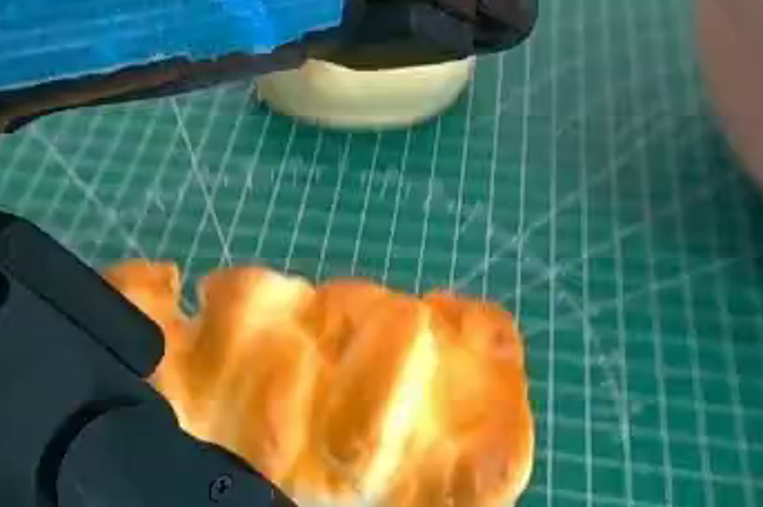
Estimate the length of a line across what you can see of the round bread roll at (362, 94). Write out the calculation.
Actual size: about 7.0 cm
Opposite edges: (259, 94), (459, 94)
Size in pixels = 459 - 259 = 200 px
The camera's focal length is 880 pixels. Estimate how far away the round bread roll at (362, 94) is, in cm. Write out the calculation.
Distance = focal length * actual size / size in pixels = 880 * 7.0 / 200 = 30.8 cm
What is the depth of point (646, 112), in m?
0.308
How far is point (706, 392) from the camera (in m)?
0.234
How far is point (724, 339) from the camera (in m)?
0.245
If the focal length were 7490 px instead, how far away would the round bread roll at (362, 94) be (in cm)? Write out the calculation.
Distance = focal length * actual size / size in pixels = 7490 * 7.0 / 200 = 262.1 cm
